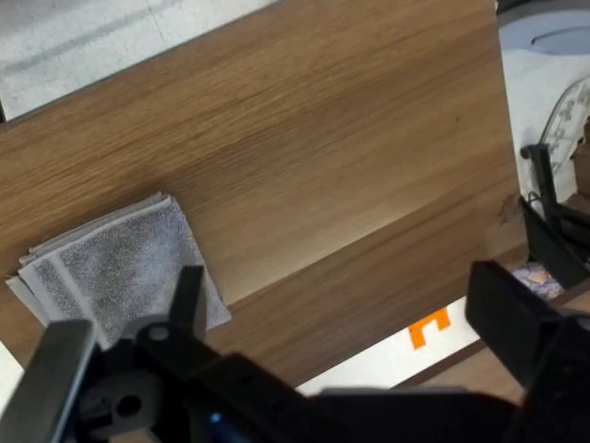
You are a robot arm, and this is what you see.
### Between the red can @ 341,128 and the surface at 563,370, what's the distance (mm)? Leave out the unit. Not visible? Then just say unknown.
unknown

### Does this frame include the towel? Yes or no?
yes

